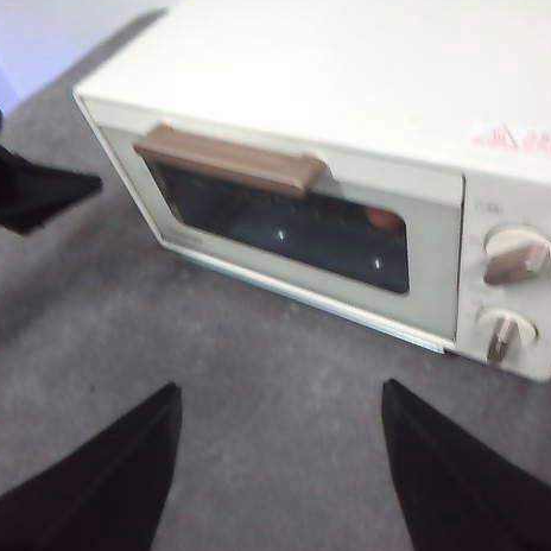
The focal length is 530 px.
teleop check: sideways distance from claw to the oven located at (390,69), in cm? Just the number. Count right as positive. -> +7
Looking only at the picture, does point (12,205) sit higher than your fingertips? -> yes
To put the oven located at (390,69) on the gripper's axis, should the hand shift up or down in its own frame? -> up
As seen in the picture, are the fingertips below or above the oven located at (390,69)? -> below
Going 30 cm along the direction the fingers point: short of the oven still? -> no
